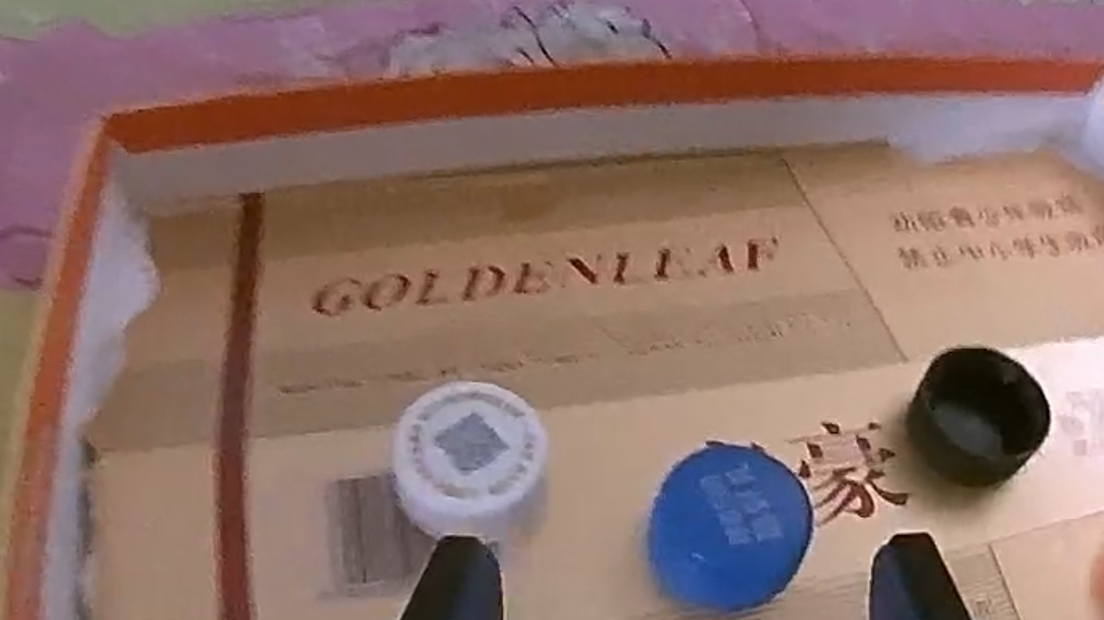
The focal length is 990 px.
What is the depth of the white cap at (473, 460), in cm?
18.6
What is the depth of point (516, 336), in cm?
21.8
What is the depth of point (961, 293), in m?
0.248
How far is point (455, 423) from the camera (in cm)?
18.0
